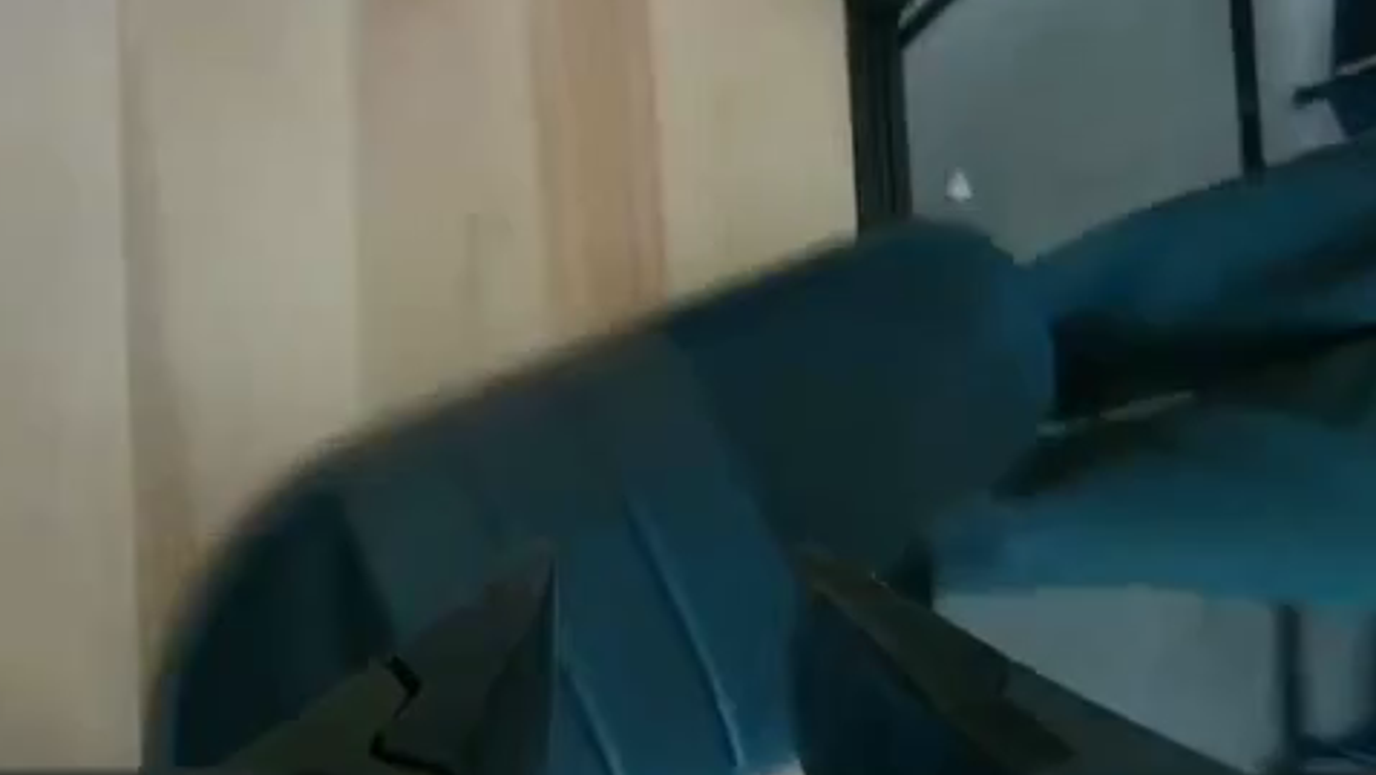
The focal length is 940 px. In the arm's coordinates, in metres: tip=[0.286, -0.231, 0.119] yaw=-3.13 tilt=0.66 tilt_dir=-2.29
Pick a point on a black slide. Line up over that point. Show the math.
Black slide: at (605, 583)
Spot straight below the gripper: (436, 564)
Error right in the image ≈ 0.031 m
Error up in the image ≈ -0.004 m
Image right, in the arm's axes = (cos(yaw), sin(yaw)) = (cos(-3.13), sin(-3.13)) = (-1.000, -0.012)
Image up, in the arm's axes = (-sin(yaw), cos(yaw)) = (0.012, -1.000)
Move = error right × image right + error up × image up = 0.031 × (-1.000, -0.012) + (-0.004) × (0.012, -1.000) = (-0.031, 0.004) m
Goal = tip + move = (0.286, -0.231) + (-0.031, 0.004) = (0.255, -0.227) m
Distance to move = √((-0.031)² + 0.004²) = 0.031 m
Already lined up (within 0.02 m)? 0.031 ≥ 0.02, so no
